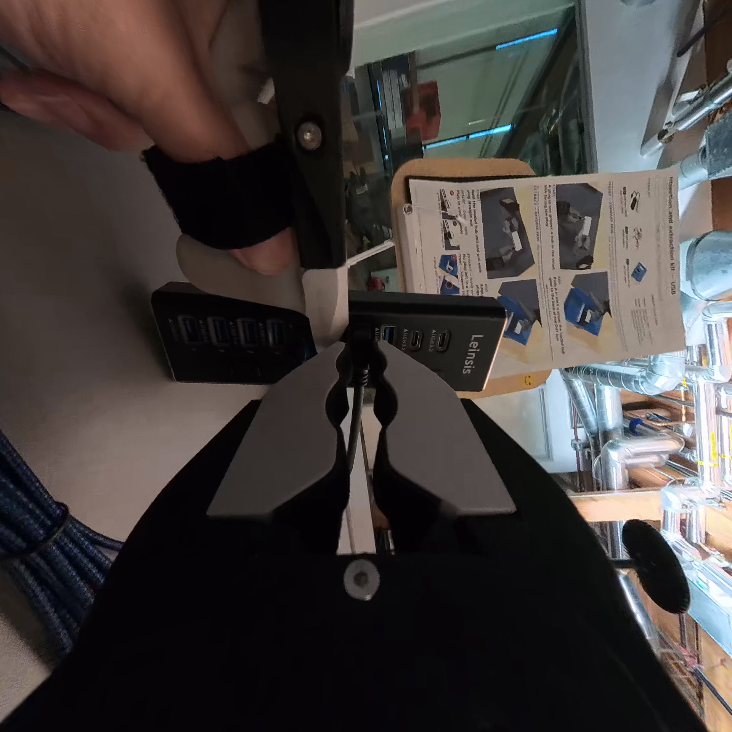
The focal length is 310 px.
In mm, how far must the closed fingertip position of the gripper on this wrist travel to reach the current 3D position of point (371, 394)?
3059

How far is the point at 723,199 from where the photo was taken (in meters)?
2.27

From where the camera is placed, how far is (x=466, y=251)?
436 millimetres

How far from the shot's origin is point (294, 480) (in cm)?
7.1

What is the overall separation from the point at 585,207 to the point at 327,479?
578 mm

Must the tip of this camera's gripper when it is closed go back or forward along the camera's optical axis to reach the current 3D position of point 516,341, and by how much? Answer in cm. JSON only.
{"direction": "forward", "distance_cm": 31.0}

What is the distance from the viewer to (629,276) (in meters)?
0.48

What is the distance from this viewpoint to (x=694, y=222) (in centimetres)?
231.3

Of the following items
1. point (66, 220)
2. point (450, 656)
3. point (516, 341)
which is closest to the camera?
point (450, 656)

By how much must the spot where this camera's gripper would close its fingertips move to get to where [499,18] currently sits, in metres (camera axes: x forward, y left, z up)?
(2.384, -1.099, 2.855)

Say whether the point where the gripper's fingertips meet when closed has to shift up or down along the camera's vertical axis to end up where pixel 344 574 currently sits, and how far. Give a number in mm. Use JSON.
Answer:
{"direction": "down", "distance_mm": 42}

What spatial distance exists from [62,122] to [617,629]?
175 mm

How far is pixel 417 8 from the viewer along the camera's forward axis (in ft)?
7.64

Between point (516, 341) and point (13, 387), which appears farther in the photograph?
point (516, 341)

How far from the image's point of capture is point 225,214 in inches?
3.29

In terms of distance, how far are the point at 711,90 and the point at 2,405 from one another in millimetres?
3157

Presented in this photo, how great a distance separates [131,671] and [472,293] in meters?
0.46

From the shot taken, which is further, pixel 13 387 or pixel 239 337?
pixel 239 337

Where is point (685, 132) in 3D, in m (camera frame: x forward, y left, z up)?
(2.236, -2.327, 1.700)

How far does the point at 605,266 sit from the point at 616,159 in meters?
2.82

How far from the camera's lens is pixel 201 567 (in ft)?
0.18

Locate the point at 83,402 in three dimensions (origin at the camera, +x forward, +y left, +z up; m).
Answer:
(0.118, 0.108, -0.014)

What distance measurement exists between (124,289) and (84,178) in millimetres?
45

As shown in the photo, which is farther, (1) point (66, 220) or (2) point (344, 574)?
(1) point (66, 220)

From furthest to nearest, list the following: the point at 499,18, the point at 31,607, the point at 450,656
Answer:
the point at 499,18, the point at 31,607, the point at 450,656

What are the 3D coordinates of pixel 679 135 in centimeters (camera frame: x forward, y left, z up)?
(224.2, -229.2, 168.2)

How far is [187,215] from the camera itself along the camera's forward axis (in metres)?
0.09
